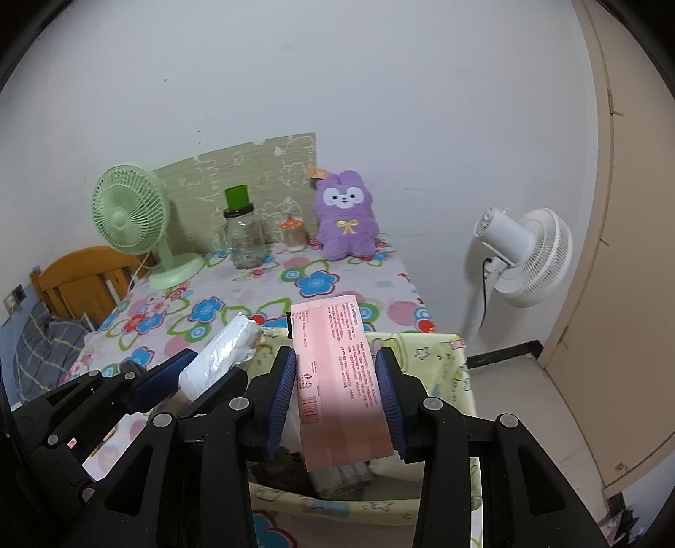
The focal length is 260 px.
**Question:** Would the purple plush bunny be too wide for fingers opened to 0.051 metres?
**Answer:** yes

**Question:** Is the pink packet at a larger or smaller distance from the camera than the purple plush bunny? Say farther or closer.
**Answer:** closer

**Question:** Looking from the pink packet in the image, is the purple plush bunny up or down?
**Answer:** up

